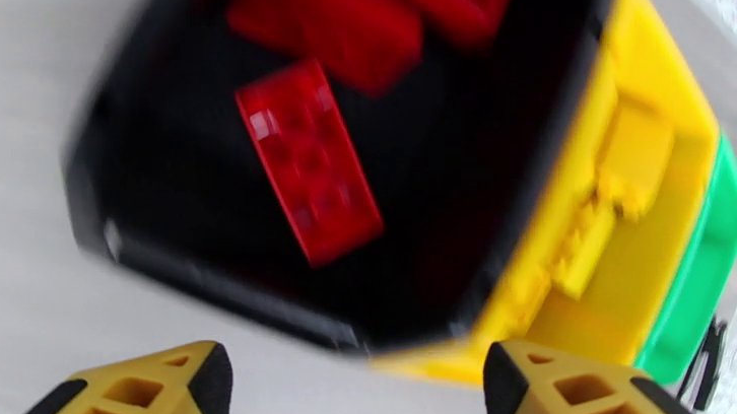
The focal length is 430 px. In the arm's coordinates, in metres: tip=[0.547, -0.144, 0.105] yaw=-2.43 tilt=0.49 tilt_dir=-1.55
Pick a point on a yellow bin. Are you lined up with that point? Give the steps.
Yellow bin: at (641, 159)
Going straight down, the gripper lands at: (301, 294)
Gap right in the image ≈ 0.156 m
Gap up in the image ≈ 0.043 m
Image right, in the arm's axes = (cos(yaw), sin(yaw)) = (cos(-2.43), sin(-2.43)) = (-0.757, -0.653)
Image up, in the arm's axes = (-sin(yaw), cos(yaw)) = (0.653, -0.757)
Move = gap right × image right + gap up × image up = 0.156 × (-0.757, -0.653) + 0.043 × (0.653, -0.757) = (-0.090, -0.134) m
Target = tip + move = (0.547, -0.144) + (-0.090, -0.134) = (0.457, -0.278) m
Distance to move = √((-0.090)² + (-0.134)²) = 0.161 m
Lined up (within 0.02 m)? 0.161 ≥ 0.02, so no
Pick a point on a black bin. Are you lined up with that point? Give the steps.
Black bin: at (92, 168)
Going straight down, the gripper lands at: (301, 294)
Gap right in the image ≈ -0.055 m
Gap up in the image ≈ 0.048 m
Image right, in the arm's axes = (cos(yaw), sin(yaw)) = (cos(-2.43), sin(-2.43)) = (-0.757, -0.653)
Image up, in the arm's axes = (-sin(yaw), cos(yaw)) = (0.653, -0.757)
Move = gap right × image right + gap up × image up = -0.055 × (-0.757, -0.653) + 0.048 × (0.653, -0.757) = (0.073, 0.000) m
Target = tip + move = (0.547, -0.144) + (0.073, 0.000) = (0.620, -0.144) m
Distance to move = √(0.073² + 0.000²) = 0.073 m
Lined up (within 0.02 m)? 0.073 ≥ 0.02, so no
